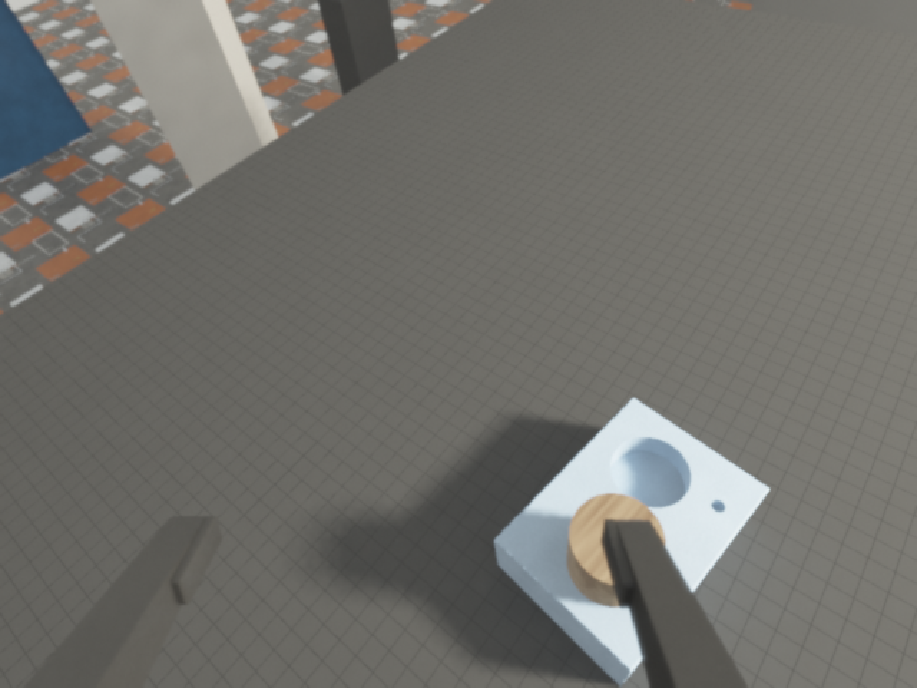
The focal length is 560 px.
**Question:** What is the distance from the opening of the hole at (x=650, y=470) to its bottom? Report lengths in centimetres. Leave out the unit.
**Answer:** 1.1

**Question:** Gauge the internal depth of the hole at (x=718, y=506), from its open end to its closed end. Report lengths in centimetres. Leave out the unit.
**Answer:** 0.4

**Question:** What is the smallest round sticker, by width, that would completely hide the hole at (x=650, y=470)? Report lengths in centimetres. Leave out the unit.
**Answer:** 2.9

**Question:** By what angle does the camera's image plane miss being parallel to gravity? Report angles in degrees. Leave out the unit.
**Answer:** 50

